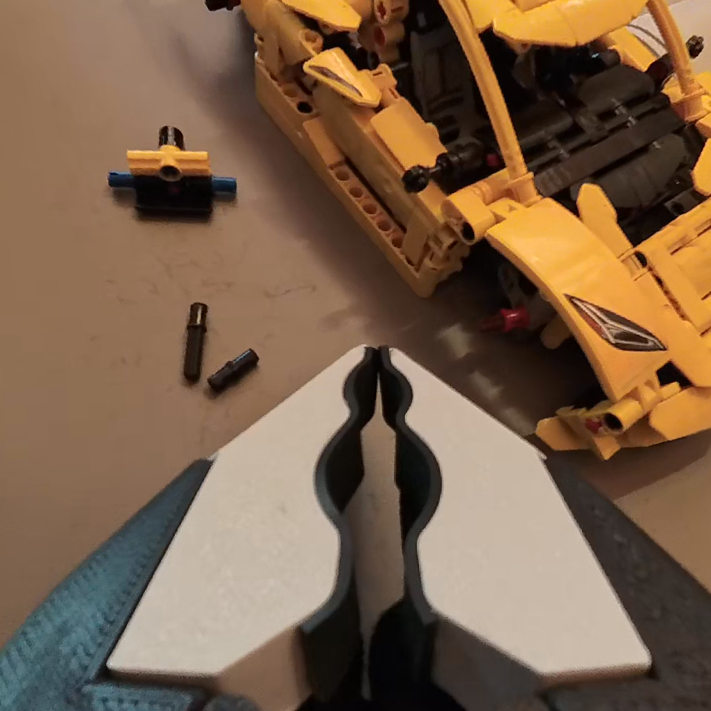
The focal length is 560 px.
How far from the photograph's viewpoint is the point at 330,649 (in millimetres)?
69

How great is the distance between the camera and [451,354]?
0.186m

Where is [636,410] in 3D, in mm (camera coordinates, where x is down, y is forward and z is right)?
(15, 141, 74)

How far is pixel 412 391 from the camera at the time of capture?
0.114m

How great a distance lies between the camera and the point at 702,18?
24.8 centimetres

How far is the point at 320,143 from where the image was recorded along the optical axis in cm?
20.2

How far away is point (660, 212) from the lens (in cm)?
19.0

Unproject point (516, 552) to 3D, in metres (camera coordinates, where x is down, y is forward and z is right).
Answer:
(0.028, 0.075, 0.023)

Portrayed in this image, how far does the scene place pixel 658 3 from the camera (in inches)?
7.10

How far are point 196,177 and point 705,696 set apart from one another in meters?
0.189

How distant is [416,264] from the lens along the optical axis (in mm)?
185

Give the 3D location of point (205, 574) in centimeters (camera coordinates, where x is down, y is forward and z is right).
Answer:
(3.0, 7.4, -2.0)

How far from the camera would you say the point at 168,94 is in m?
0.219
